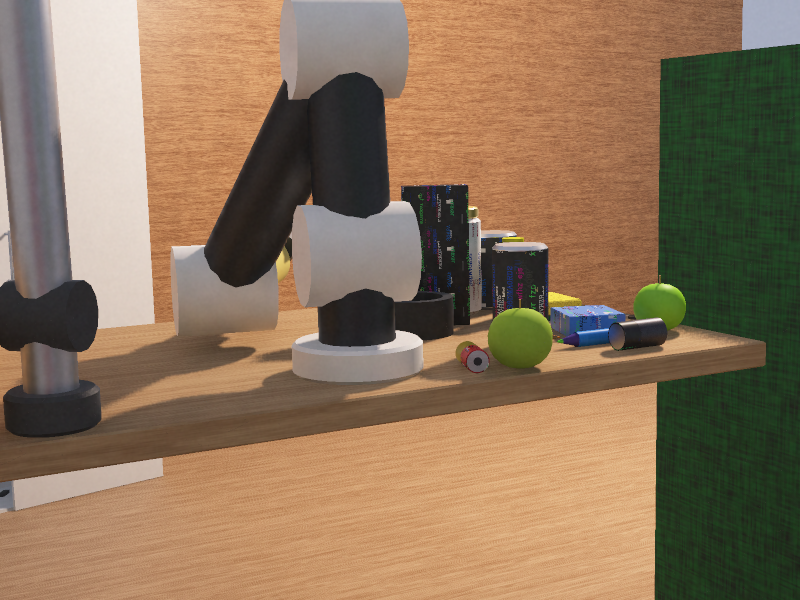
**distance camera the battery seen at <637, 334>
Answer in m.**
1.26 meters

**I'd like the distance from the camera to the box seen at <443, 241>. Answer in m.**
1.45 meters

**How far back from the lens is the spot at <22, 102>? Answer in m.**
0.92 meters

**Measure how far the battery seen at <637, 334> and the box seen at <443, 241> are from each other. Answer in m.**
0.31 meters

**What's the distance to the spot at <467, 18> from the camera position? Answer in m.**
4.82 meters

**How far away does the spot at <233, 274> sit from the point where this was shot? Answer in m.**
1.27 meters

